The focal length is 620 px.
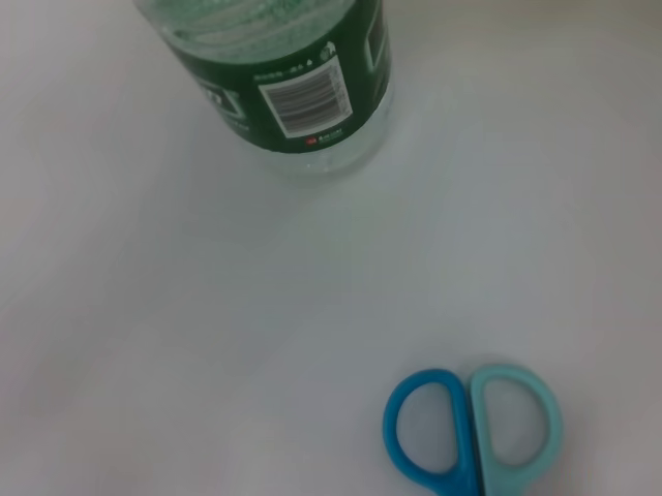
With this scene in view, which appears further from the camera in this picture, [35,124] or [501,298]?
[35,124]

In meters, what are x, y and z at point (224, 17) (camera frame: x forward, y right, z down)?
(0.133, -0.024, -0.049)

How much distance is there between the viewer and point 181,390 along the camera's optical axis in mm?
210

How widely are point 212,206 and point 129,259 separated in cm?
3.5

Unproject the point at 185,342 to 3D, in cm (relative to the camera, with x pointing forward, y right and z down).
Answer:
(21.4, -5.2, 3.2)

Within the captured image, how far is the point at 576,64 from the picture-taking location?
219 mm

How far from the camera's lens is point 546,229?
8.11 inches

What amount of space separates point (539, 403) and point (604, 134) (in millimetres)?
92

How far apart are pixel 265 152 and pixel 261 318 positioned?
56mm

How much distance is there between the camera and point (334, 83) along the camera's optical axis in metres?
0.163

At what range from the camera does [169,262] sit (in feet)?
0.729

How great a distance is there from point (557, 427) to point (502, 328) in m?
0.033

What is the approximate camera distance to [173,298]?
0.717 ft

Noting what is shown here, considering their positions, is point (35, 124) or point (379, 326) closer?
point (379, 326)

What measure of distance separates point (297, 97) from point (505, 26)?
104 millimetres

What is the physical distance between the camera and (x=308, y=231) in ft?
0.714

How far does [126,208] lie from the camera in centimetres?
23.0

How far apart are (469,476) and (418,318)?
0.050m

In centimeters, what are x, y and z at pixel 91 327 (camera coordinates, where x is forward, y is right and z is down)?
(22.0, -8.6, 2.7)

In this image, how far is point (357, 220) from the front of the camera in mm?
216
